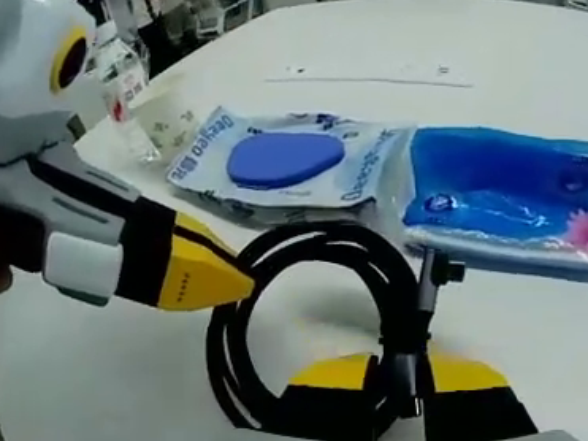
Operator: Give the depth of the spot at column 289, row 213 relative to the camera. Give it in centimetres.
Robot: The camera is 23.7 centimetres from the spot at column 289, row 213.
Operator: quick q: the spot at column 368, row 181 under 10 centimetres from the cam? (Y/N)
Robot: N
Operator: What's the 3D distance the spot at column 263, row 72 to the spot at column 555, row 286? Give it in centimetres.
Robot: Just about 49.8 centimetres.
